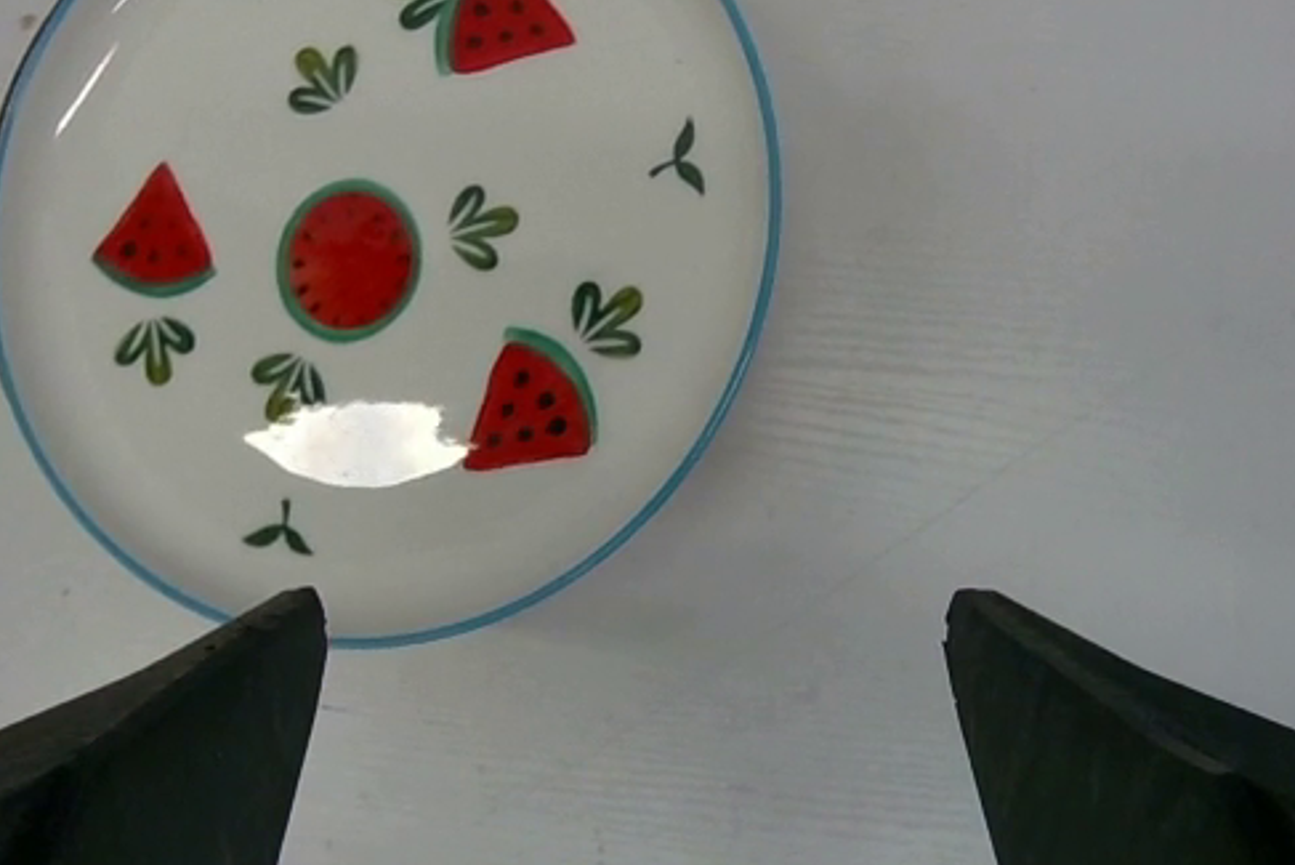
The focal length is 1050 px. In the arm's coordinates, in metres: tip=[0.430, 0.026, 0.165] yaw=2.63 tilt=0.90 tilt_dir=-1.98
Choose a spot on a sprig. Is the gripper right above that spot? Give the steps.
Sprig: pixel (474, 222)
Going straight down, the gripper lands at: (706, 556)
Offset right in the picture ≈ -0.052 m
Offset up in the picture ≈ 0.086 m
Picture right, in the arm's axes = (cos(yaw), sin(yaw)) = (cos(2.63), sin(2.63)) = (-0.872, 0.490)
Picture up, in the arm's axes = (-sin(yaw), cos(yaw)) = (-0.490, -0.872)
Move = offset right × picture right + offset up × picture up = -0.052 × (-0.872, 0.490) + 0.086 × (-0.490, -0.872) = (0.003, -0.100) m
New position = tip + move = (0.430, 0.026) + (0.003, -0.100) = (0.433, -0.074) m
Distance to move = √(0.003² + (-0.100)²) = 0.100 m
Lined up (within 0.02 m)? 0.100 ≥ 0.02, so no
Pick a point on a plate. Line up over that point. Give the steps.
Plate: pixel (378, 214)
Going straight down, the gripper lands at: (706, 556)
Offset right in the picture ≈ -0.076 m
Offset up in the picture ≈ 0.089 m
Picture right, in the arm's axes = (cos(yaw), sin(yaw)) = (cos(2.63), sin(2.63)) = (-0.872, 0.490)
Picture up, in the arm's axes = (-sin(yaw), cos(yaw)) = (-0.490, -0.872)
Move = offset right × picture right + offset up × picture up = -0.076 × (-0.872, 0.490) + 0.089 × (-0.490, -0.872) = (0.023, -0.115) m
New position = tip + move = (0.430, 0.026) + (0.023, -0.115) = (0.453, -0.089) m
Distance to move = √(0.023² + (-0.115)²) = 0.117 m
Lined up before the move (within 0.02 m)? 0.117 ≥ 0.02, so no
